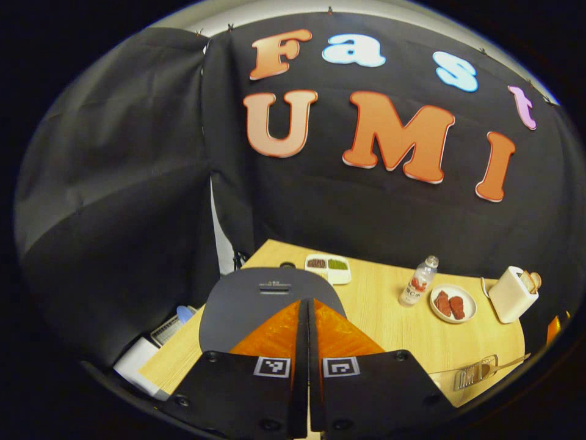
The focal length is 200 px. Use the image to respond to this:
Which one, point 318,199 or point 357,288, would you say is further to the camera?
point 318,199

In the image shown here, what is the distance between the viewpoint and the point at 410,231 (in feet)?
2.04

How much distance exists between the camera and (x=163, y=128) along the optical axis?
593 millimetres

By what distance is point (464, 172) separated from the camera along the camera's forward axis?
0.46 metres

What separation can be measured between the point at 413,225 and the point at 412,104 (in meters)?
0.48

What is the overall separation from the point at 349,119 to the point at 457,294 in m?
0.77

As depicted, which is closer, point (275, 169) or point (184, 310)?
point (275, 169)

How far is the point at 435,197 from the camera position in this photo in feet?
1.76

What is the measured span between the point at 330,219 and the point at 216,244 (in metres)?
0.79

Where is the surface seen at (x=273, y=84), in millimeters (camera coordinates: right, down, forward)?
(-89, -615, 598)

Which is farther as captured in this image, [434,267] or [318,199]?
[318,199]

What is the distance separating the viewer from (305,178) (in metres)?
0.73

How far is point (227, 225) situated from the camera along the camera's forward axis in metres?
1.09

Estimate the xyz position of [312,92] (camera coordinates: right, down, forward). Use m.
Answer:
(0.062, -0.512, 0.551)

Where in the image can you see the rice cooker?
(264, 293)

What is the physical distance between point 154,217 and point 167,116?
19.11 inches

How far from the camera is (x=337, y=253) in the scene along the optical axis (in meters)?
0.80

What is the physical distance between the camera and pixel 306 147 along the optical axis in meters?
0.67
